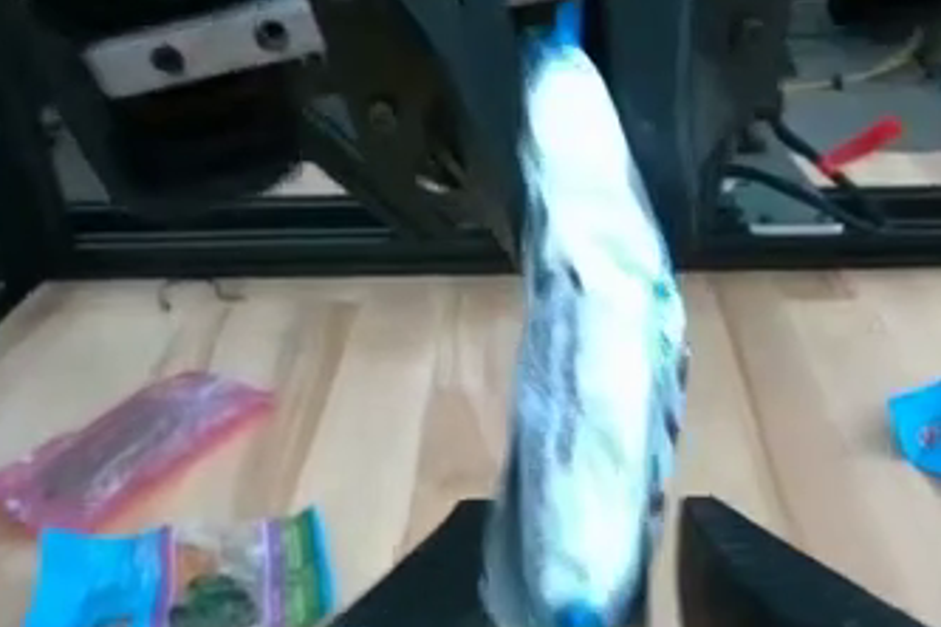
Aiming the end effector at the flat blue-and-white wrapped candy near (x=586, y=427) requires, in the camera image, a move up.
